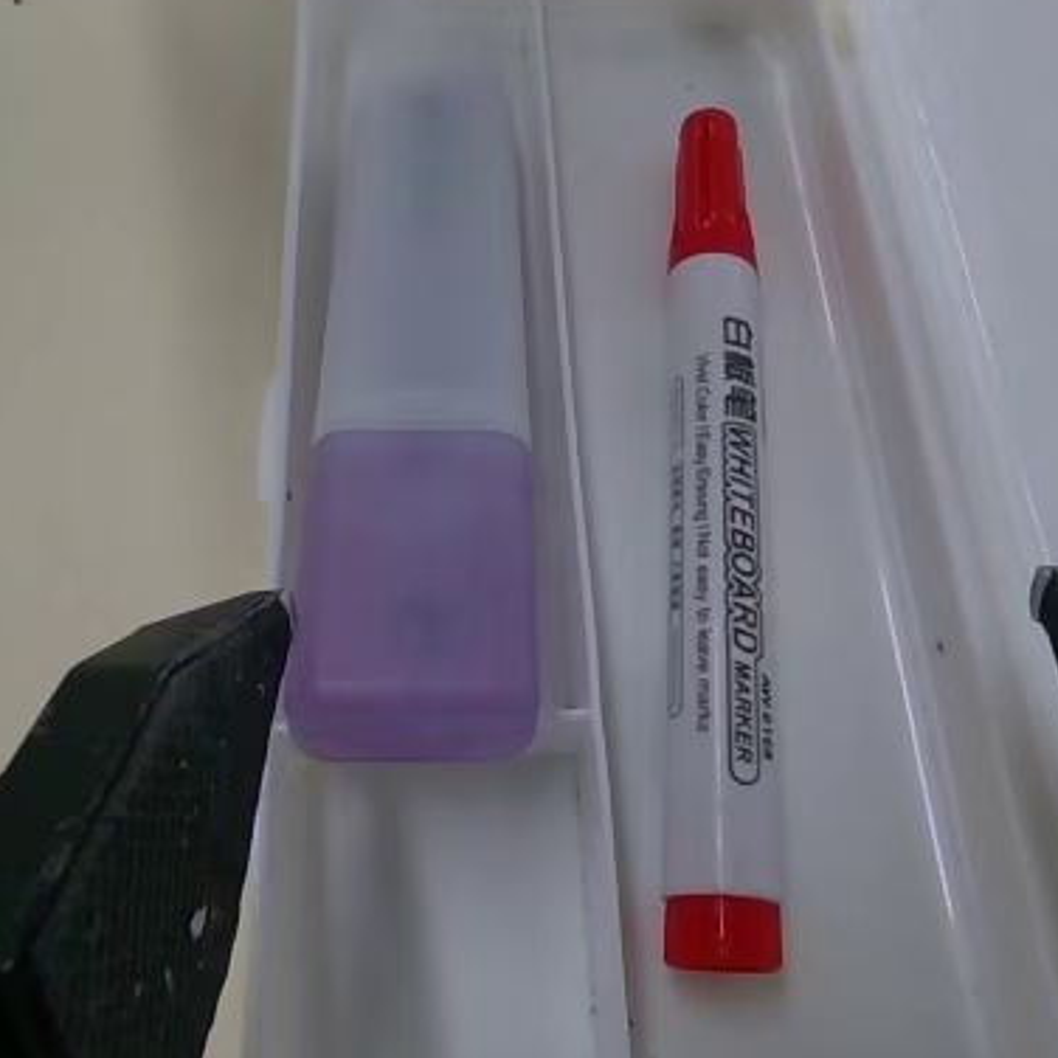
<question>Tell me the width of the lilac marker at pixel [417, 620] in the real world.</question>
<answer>27 millimetres.</answer>
